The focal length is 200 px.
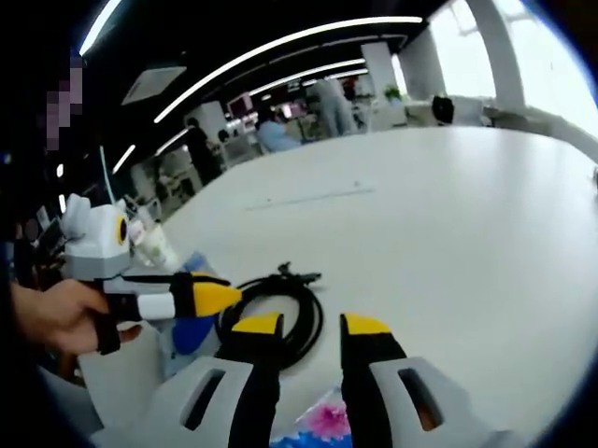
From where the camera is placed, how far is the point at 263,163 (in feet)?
2.754

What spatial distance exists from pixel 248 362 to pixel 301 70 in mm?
5857

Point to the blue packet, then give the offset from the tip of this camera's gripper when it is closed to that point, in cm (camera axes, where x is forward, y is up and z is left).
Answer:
[192,331], offset (4.6, -6.4, 14.5)

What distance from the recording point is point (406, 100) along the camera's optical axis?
8.146ft

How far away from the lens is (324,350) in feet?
0.472

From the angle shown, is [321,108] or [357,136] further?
[321,108]

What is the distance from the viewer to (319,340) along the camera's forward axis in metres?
0.153

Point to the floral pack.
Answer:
(322, 426)

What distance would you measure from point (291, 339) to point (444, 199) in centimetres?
29.2

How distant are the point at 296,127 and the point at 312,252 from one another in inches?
134.63

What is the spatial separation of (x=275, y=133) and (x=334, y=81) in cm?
103.0

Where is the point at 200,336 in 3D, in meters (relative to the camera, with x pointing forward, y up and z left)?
(0.170, -0.121, 0.120)

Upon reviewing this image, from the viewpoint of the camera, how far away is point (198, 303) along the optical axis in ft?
0.463

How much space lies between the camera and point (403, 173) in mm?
371

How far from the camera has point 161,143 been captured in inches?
152.21

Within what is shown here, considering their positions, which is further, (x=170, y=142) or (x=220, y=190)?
(x=170, y=142)

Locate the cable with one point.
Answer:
[278, 306]

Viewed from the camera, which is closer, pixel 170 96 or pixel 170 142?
pixel 170 96

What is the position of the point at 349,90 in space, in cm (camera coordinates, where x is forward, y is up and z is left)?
(432.8, 370.2, -110.6)

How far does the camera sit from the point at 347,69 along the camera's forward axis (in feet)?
13.054
